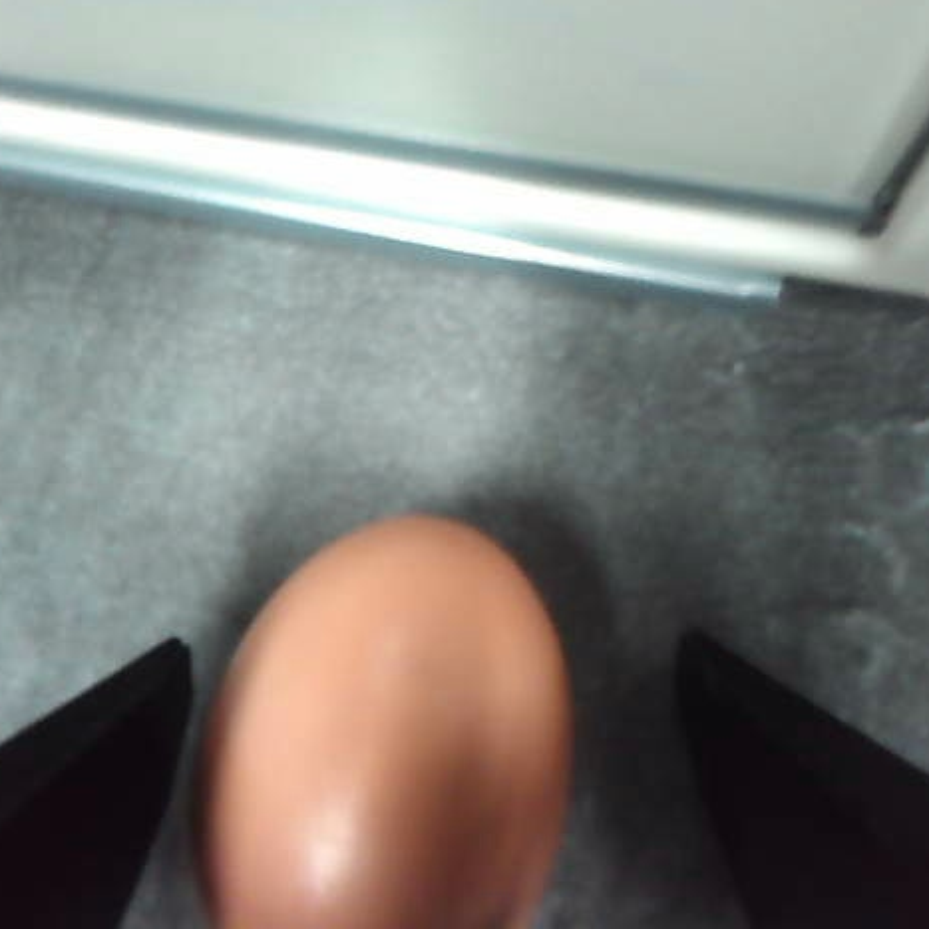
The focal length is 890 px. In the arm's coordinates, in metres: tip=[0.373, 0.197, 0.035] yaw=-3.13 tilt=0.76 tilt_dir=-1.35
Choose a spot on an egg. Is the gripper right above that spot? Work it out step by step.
Egg: pixel (386, 721)
Spot straight below the gripper: (438, 664)
Gap right in the image ≈ -0.001 m
Gap up in the image ≈ -0.009 m
Image right, in the arm's axes = (cos(yaw), sin(yaw)) = (cos(-3.13), sin(-3.13)) = (-1.000, -0.012)
Image up, in the arm's axes = (-sin(yaw), cos(yaw)) = (0.012, -1.000)
Move = gap right * image right + gap up * image up = -0.001 * (-1.000, -0.012) + (-0.009) * (0.012, -1.000) = (0.001, 0.009) m
New position = tip + move = (0.373, 0.197) + (0.001, 0.009) = (0.374, 0.206) m
Distance to move = sqrt(0.001^2 + 0.009^2) = 0.009 m
Lined up (within 0.02 m)? 0.009 < 0.02, so yes
